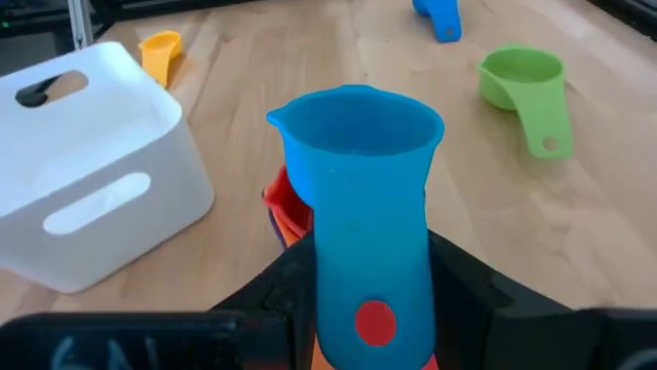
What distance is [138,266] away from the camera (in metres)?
0.23

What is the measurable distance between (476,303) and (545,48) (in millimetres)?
402

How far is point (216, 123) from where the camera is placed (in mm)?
339

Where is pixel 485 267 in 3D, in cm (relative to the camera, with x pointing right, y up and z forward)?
(3.6, -1.8, 7.6)

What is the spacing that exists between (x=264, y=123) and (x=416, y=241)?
0.27m

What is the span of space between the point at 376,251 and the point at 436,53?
14.21 inches

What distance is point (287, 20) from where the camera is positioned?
1.676 ft

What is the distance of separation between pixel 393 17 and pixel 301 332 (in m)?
0.49

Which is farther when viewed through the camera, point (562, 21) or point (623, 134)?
point (562, 21)

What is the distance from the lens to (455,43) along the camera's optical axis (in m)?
0.39

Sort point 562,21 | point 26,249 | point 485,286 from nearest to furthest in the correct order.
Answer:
point 485,286 < point 26,249 < point 562,21

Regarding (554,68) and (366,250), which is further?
(554,68)

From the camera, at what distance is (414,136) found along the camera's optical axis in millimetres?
119

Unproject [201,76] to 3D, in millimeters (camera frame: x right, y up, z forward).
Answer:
(-161, 139, 416)

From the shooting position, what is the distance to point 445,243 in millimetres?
92

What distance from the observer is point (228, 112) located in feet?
1.15

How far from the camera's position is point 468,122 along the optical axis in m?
0.29

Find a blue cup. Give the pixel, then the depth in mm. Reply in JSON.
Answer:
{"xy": [439, 16], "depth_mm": 403}
